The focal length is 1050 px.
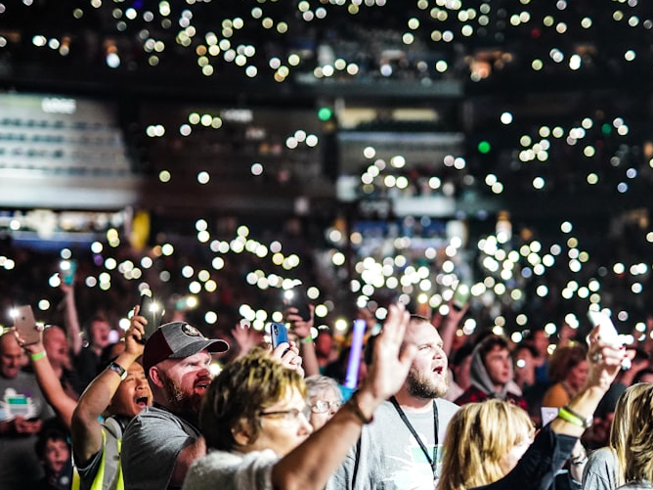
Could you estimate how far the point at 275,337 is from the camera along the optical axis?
387 cm

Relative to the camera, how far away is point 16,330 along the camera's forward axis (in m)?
5.33

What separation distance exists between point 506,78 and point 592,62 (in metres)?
2.80

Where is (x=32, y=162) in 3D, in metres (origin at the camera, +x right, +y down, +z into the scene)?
(-8.59, -2.40, 31.06)

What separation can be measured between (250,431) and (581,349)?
15.7 feet

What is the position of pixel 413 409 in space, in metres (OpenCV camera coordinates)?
(0.40, 0.75, 4.78)

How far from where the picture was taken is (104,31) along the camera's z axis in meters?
33.6

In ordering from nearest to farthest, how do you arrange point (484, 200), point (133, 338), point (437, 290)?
1. point (133, 338)
2. point (437, 290)
3. point (484, 200)

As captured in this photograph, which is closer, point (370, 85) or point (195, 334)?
point (195, 334)

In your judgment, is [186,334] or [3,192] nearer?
[186,334]

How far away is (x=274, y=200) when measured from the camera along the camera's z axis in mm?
31826

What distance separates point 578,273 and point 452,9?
15265mm

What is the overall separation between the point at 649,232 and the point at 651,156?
246 cm

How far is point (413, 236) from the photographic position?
33.2 m

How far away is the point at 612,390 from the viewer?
5.99 metres

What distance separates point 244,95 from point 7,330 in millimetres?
26699

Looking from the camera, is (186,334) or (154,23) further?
(154,23)

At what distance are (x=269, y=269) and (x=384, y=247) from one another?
688 centimetres

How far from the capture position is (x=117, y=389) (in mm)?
5012

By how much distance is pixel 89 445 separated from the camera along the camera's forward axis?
444 cm

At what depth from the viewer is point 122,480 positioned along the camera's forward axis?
446 centimetres

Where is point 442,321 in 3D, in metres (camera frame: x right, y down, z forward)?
(1.19, 0.78, 10.77)

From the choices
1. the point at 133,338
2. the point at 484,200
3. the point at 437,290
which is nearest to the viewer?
the point at 133,338
